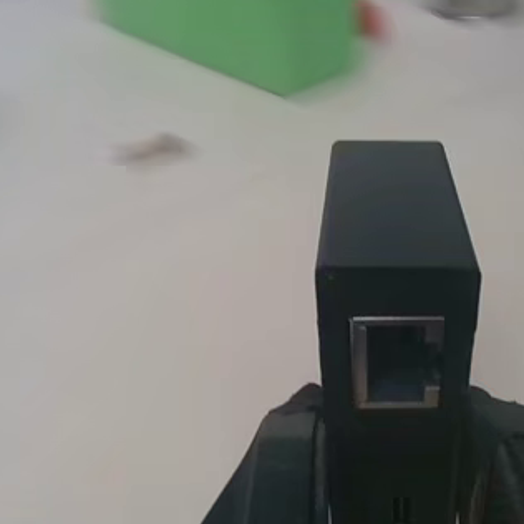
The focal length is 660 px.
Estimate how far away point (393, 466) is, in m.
0.088
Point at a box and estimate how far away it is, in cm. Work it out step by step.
Position in the image: (398, 286)
Edges: (320, 358), (470, 358)
Apparent size = 470 - 320 = 150 px
Actual size ≈ 1.9 cm
Distance = focal length * actual size / apparent size = 660 * 1.9 / 150 = 8.4 cm
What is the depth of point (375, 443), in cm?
8.7
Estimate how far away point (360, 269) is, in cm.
7.8
